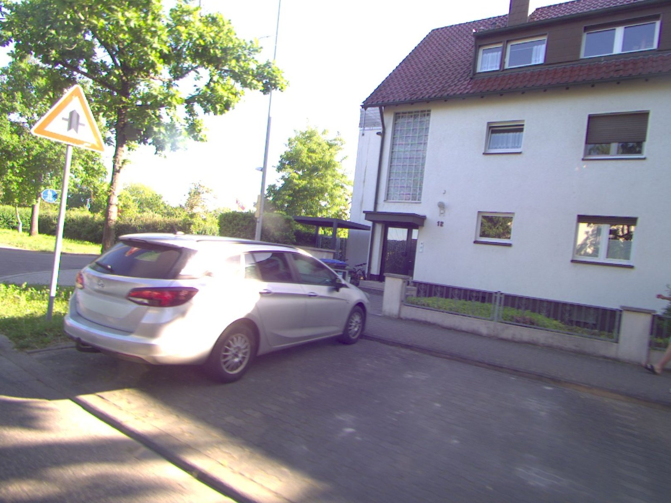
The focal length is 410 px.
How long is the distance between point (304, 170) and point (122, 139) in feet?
99.6

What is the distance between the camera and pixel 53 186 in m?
21.9

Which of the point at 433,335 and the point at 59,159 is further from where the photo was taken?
the point at 59,159

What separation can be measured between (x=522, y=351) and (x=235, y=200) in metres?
35.1

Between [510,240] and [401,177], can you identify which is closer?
[510,240]

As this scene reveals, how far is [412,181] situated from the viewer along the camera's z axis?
51.6ft

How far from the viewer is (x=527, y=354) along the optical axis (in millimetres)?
6758

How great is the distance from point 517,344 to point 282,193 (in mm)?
27594

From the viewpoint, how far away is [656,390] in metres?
5.23

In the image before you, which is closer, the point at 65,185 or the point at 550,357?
the point at 550,357

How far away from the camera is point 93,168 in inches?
1002

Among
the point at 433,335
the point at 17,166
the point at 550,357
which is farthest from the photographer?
the point at 17,166

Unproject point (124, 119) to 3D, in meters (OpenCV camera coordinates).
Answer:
(-3.61, -2.18, 7.34)

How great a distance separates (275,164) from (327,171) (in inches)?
304

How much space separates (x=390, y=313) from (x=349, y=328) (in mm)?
2814

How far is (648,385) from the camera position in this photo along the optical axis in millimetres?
5512

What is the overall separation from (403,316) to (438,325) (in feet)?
2.71

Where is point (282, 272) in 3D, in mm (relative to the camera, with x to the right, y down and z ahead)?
(-659, 249, 5177)

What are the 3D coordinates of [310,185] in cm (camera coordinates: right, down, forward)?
(-213, -541, 3528)

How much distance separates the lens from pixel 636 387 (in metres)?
5.34

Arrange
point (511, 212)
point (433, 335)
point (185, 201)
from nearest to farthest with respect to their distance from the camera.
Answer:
point (433, 335) < point (511, 212) < point (185, 201)

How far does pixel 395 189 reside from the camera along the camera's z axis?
15119 mm

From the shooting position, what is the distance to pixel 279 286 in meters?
5.05
